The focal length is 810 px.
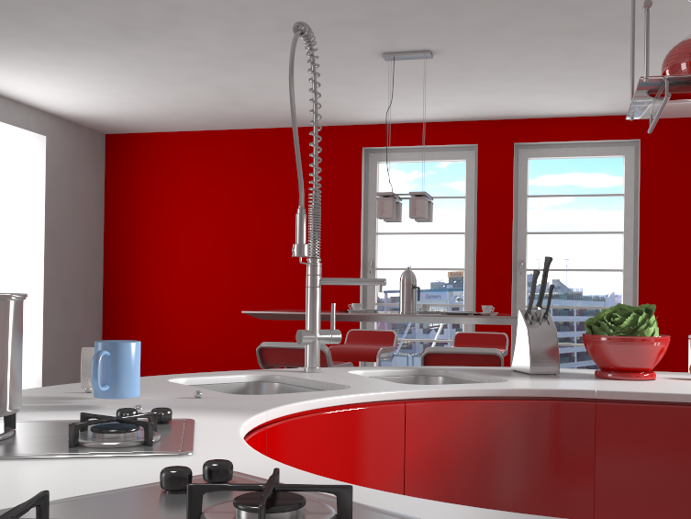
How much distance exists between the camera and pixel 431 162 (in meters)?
7.09

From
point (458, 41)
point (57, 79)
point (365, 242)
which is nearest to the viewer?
point (458, 41)

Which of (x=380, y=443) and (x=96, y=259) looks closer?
(x=380, y=443)

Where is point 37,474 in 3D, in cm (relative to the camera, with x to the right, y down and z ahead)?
(-35, 24, 91)

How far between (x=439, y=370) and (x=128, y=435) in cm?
141

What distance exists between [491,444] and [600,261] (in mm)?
5140

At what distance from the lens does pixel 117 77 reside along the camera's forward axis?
5782 mm

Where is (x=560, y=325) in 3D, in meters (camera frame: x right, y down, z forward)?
(1.79, 0.55, 6.74)

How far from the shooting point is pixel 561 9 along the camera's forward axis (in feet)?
14.0

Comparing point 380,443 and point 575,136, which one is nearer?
point 380,443

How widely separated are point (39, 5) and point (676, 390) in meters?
3.84

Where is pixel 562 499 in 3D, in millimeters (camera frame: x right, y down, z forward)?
(506, 560, 1869)

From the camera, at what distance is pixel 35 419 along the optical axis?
1.32 m

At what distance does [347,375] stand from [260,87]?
417 centimetres

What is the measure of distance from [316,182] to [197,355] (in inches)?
215

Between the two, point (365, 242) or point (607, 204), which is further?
point (365, 242)

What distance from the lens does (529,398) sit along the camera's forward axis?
1901 millimetres

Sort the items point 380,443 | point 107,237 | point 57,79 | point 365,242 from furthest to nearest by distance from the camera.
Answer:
1. point 107,237
2. point 365,242
3. point 57,79
4. point 380,443

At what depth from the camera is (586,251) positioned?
6.72 m

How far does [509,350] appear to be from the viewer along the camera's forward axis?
671cm

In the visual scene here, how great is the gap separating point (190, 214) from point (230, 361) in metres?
1.40

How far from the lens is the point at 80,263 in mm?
7368

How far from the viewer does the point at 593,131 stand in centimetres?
663
